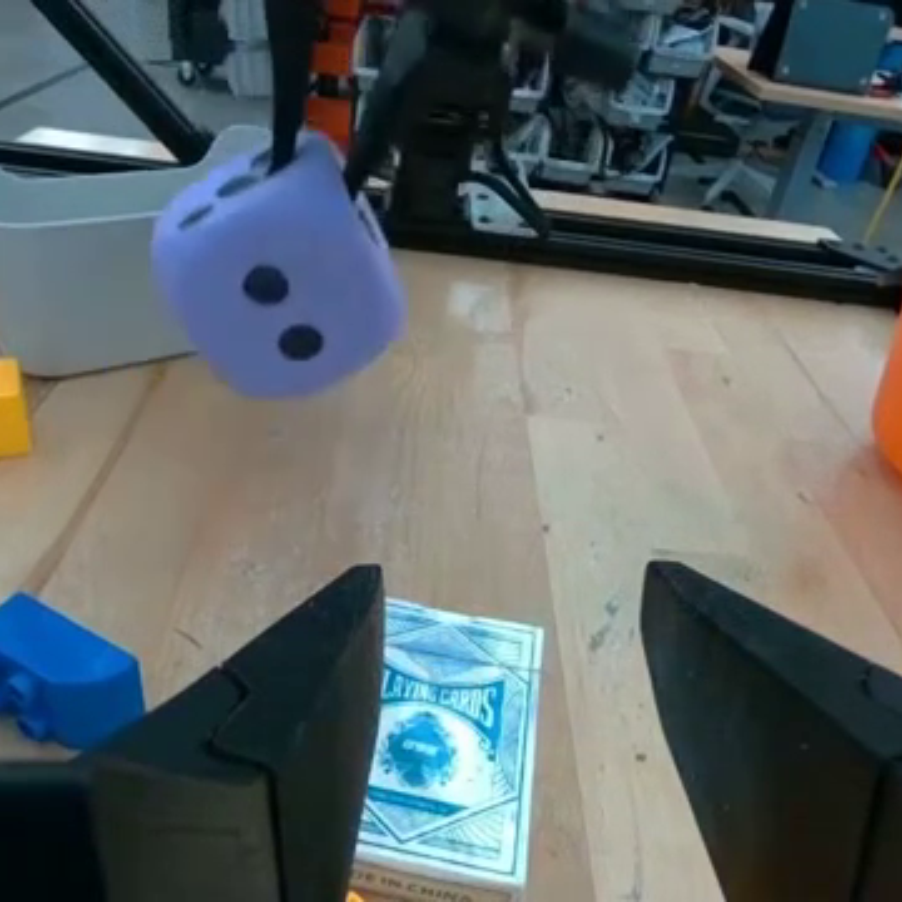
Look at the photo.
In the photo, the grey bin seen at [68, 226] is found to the left of the gripper.
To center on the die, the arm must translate left.
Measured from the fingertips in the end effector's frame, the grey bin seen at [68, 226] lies 171 mm to the left, 26 mm up and 270 mm forward.
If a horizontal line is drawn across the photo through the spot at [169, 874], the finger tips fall above it.
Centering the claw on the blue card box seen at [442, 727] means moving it 8 mm to the left and 104 mm down.
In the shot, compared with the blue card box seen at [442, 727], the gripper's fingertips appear higher.
